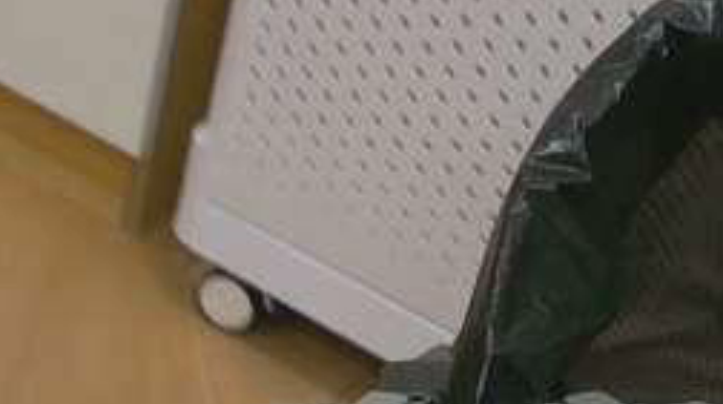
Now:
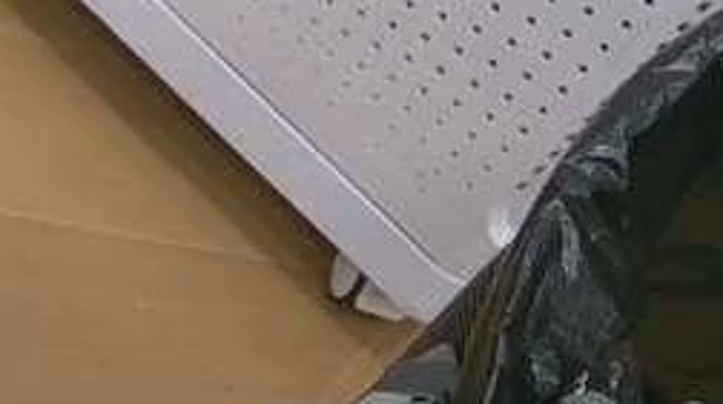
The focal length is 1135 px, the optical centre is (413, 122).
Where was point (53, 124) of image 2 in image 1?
out of view
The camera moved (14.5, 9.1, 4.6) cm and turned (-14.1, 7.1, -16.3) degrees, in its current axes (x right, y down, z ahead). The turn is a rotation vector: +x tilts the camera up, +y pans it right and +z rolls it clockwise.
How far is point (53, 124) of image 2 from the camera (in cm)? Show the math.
In image 1: out of view, so can't triangulate
Estimated depth ≈ 66.5 cm
